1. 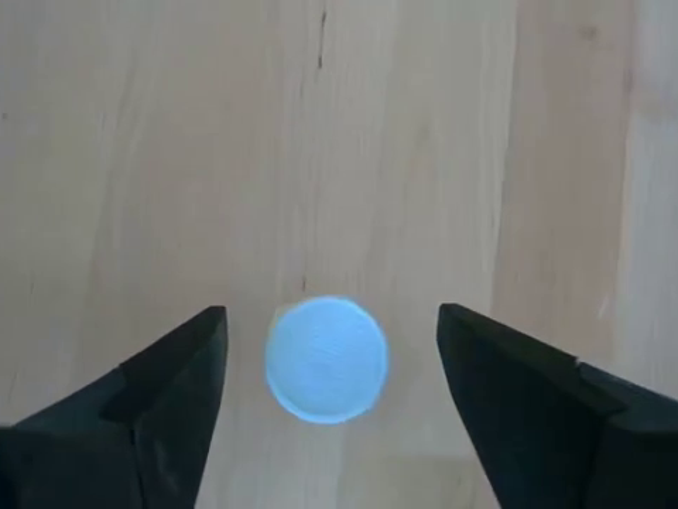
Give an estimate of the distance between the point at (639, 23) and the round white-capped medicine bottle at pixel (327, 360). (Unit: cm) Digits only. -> 19.1
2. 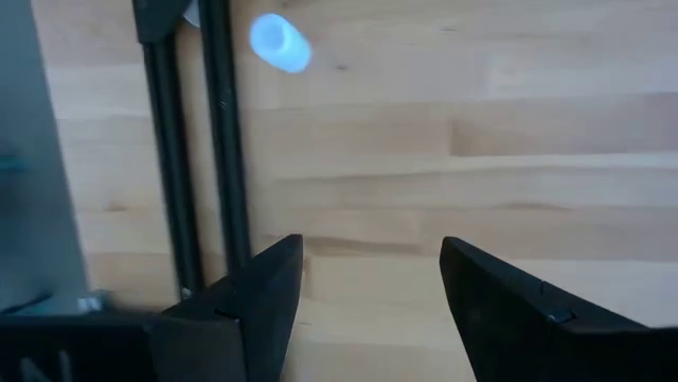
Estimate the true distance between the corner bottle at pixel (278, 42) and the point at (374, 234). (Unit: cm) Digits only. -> 18.5
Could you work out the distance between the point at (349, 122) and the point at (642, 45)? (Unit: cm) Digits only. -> 23.8
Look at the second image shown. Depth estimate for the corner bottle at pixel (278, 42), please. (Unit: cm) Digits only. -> 25.0
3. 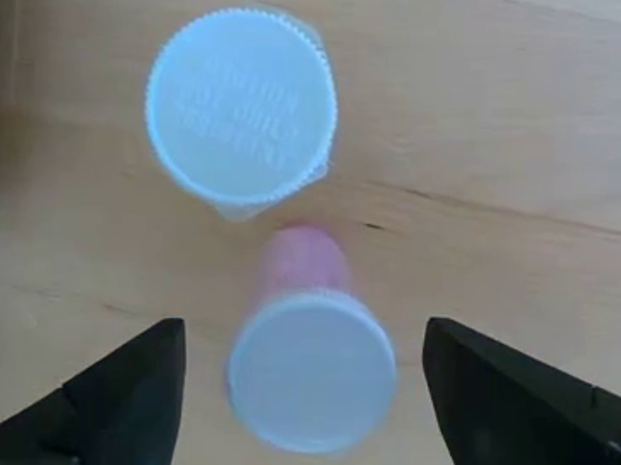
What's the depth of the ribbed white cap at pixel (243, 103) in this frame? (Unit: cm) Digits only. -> 7.5
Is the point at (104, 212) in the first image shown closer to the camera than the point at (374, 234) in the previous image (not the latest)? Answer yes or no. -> yes
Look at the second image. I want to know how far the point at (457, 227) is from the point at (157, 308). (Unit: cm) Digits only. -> 33.0
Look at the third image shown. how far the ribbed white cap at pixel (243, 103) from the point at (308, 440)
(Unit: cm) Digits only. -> 5.3
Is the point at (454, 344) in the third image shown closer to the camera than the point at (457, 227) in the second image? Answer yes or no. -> yes
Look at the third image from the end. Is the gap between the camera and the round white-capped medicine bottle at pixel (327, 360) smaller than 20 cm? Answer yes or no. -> yes
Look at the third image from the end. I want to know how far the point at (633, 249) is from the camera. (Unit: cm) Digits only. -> 17.9
